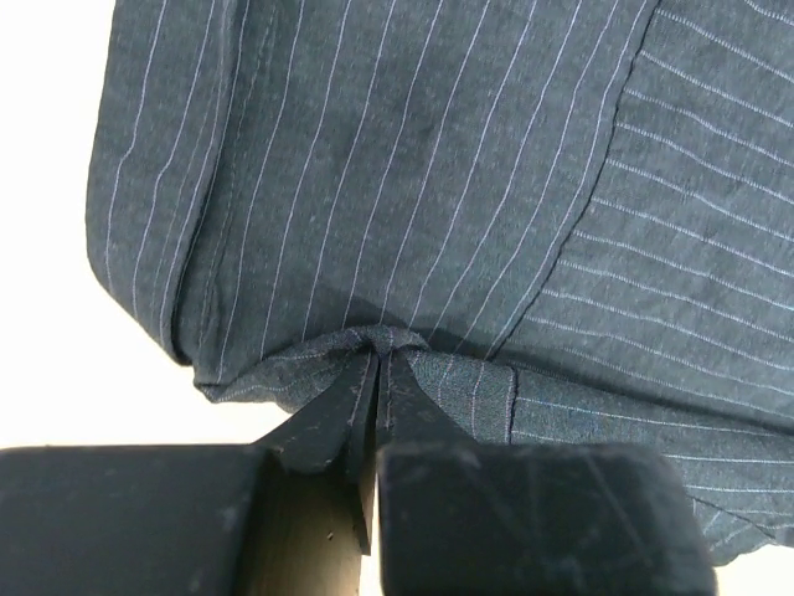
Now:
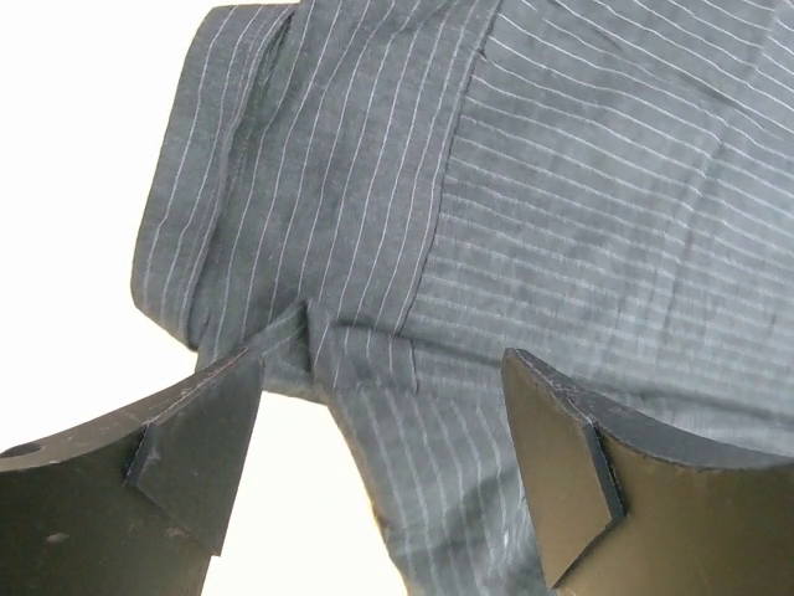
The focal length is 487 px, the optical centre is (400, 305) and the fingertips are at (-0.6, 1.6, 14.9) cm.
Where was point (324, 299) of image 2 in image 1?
[395, 290]
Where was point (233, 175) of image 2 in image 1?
[252, 72]
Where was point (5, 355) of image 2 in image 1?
out of view
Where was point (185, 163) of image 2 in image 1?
[159, 45]
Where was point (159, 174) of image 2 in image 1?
[115, 63]
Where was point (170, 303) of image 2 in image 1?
[144, 296]
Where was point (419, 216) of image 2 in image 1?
[571, 163]
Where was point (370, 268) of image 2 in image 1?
[475, 246]
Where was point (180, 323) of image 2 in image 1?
[161, 329]
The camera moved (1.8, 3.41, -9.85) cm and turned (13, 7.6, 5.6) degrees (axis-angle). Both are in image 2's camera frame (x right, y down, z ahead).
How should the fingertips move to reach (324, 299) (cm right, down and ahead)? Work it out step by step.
In image 1: (395, 290)
Lens distortion: small
Without the rotation = (395, 290) rotated by (-13, -7.6, -5.6) degrees = (333, 406)
Parallax in y = 406 − 299 = 107 px
Pixels from centre = 406 − 305 = 101 px
Depth = (focal length × move down − pixels from centre × move ahead) / parallax = (487 × 3.41 − 101 × (-9.85)) / 107 = (1660.67 − (-994.85)) / 107 = 2655.52 / 107 = 24.8 cm
Right of the camera = (x − centre x) × depth / focal length = (324 − 400) × 24.8 / 487 = -3.9 cm
Down from the camera = (y − centre y) × depth / focal length = (299 − 305) × 24.8 / 487 = -0.3 cm
From the fingertips = (right, down, depth) − fingertips = (-3.9, -0.3, 24.8) − (-0.6, 1.6, 14.9) = (-3.3, -1.9, 9.9) cm
Between the fingers? no
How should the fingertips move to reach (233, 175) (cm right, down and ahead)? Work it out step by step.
In image 1: (252, 72)
Lens distortion: small
Without the rotation = (252, 72) rotated by (-13, -7.6, -5.6) degrees = (176, 206)
Parallax in x = 176 − 233 = -57 px
Pixels from centre = 176 − 400 = -224 px
Depth = (focal length × move right − pixels from centre × move ahead) / parallax = (487 × 1.8 − (-224) × (-9.85)) / (-57) = (876.6 − 2206.4) / (-57) = -1329.8 / (-57) = 23.3 cm
Right of the camera = (x − centre x) × depth / focal length = (233 − 400) × 23.3 / 487 = -8.0 cm
Down from the camera = (y − centre y) × depth / focal length = (175 − 305) × 23.3 / 487 = -6.2 cm
From the fingertips = (right, down, depth) − fingertips = (-8.0, -6.2, 23.3) − (-0.6, 1.6, 14.9) = (-7.4, -7.8, 8.4) cm
Between the fingers? no
